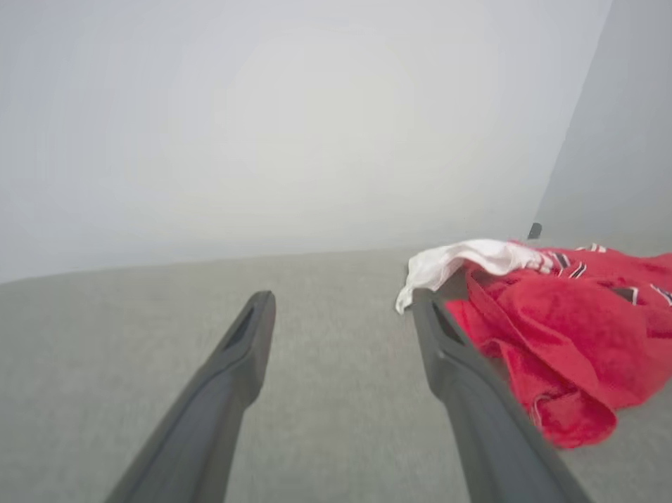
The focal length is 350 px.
is the spot at <70, 129> closer than 100cm to the camera
yes
is the spot at <32, 349> closer than 20cm to the camera
no
is the garment at pixel <573, 315> closer than 38cm to the camera
yes
is the spot at <516, 227> closer than 48cm to the camera
no
is the spot at <573, 275> closer than 50cm to the camera
yes
is the spot at <305, 435> closer than 11cm to the camera
no
